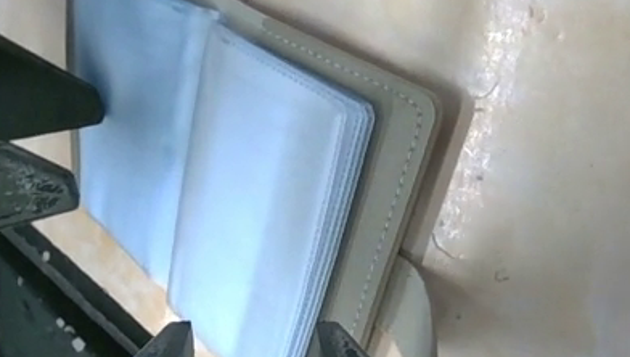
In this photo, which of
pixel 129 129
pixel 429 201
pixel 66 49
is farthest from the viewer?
pixel 66 49

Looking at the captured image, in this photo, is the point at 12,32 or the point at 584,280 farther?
the point at 12,32

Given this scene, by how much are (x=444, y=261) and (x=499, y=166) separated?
2.7cm

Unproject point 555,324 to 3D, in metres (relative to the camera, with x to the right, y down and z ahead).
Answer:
(0.050, 0.030, 0.146)

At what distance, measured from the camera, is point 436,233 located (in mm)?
164

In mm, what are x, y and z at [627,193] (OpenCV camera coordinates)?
(58, 3, 132)

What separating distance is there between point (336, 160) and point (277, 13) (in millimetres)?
48

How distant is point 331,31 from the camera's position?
17.8 centimetres

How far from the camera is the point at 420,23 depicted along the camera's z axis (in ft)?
0.522

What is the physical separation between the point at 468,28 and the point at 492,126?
0.021 metres

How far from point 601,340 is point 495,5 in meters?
0.070

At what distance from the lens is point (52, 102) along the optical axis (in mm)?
238

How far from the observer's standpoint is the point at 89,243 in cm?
29.1

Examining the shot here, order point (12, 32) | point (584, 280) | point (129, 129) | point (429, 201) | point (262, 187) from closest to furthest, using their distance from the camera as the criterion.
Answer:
point (584, 280)
point (429, 201)
point (262, 187)
point (129, 129)
point (12, 32)

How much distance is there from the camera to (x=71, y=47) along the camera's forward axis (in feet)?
0.848

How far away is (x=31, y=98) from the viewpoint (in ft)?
0.776

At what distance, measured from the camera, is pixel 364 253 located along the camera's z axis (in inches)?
6.64

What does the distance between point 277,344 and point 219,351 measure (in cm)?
2.8

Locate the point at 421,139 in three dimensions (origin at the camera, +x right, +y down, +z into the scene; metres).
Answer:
(0.023, -0.008, 0.157)

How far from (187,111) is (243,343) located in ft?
0.236

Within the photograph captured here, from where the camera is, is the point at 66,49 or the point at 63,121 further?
the point at 66,49

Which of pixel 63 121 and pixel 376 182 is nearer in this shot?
pixel 376 182

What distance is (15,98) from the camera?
23.6 cm
